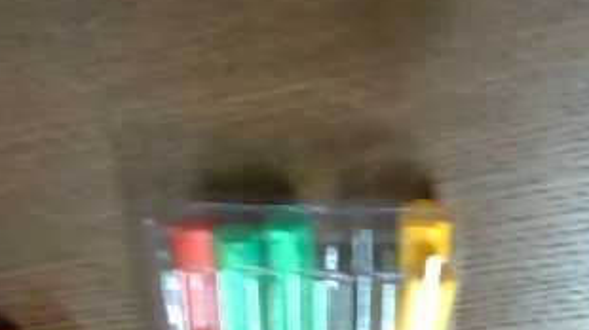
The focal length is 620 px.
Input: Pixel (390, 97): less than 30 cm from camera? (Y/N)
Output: Y
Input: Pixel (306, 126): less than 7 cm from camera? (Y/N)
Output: N
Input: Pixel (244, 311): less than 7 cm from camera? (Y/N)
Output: N
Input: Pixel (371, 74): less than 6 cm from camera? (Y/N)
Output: N
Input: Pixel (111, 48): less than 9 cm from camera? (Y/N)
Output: N
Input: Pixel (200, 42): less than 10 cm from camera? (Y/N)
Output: N
